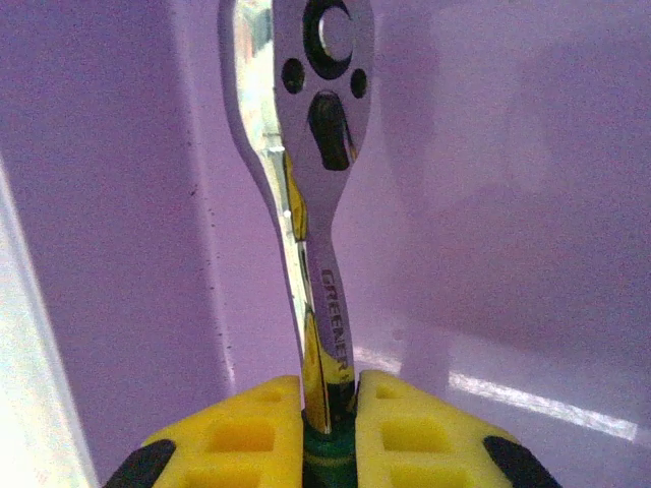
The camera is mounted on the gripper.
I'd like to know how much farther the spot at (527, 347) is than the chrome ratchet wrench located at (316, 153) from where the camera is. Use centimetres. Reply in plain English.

Approximately 2.9 cm.

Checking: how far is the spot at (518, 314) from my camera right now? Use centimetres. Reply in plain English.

Maybe 9.4 cm.

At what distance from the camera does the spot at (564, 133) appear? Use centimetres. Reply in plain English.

The spot at (564, 133) sits about 7.9 cm away.

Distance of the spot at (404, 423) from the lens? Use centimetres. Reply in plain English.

6.9 cm.

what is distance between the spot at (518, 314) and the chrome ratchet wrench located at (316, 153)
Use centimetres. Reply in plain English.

Somewhere around 6.3 cm.

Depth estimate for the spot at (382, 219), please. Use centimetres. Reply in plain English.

Roughly 10.5 cm from the viewpoint.

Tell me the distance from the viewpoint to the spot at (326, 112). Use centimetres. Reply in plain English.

The camera is 6.7 cm from the spot at (326, 112).

